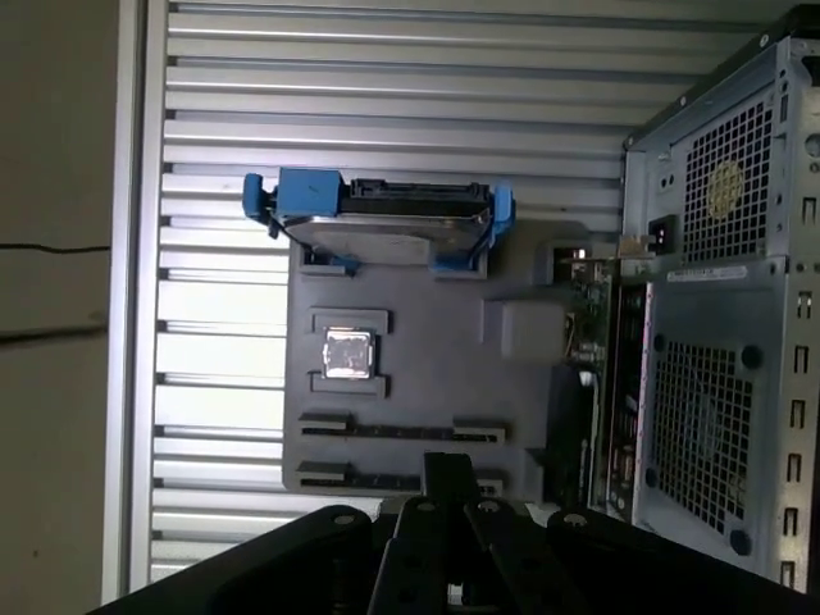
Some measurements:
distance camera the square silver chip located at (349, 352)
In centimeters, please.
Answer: 35.8 centimeters from the camera.
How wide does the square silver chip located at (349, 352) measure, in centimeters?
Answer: 3.5 centimeters
